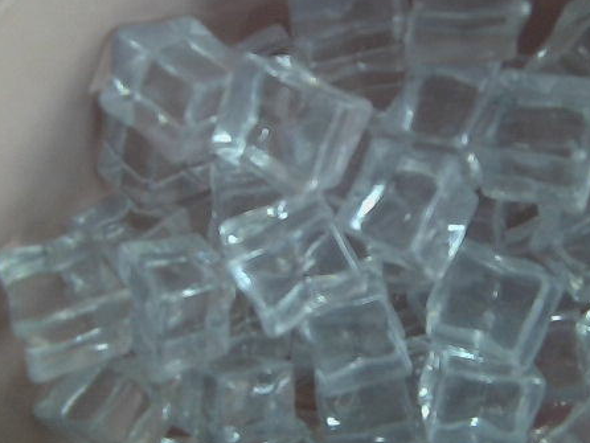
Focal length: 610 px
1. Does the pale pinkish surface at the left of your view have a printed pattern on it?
No, it looks plain, with no printed pattern visible.
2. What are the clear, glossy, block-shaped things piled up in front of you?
Clear cubes that look like ice
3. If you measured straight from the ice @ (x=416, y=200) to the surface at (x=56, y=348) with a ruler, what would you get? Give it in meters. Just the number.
0.080
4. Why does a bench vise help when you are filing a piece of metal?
It clamps the metal firmly so it doesn't move while being filed.
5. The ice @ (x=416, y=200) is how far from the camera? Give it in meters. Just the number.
0.125
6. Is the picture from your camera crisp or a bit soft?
It is a bit soft and hazy, with fine details blurred.
